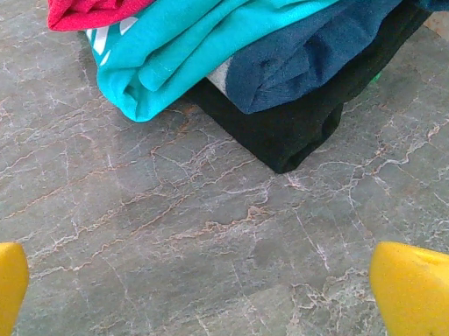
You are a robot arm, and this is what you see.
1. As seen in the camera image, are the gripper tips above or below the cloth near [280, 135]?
below
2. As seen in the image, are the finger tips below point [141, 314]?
no
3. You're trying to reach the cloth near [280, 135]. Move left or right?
right
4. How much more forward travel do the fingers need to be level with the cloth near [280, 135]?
89 mm
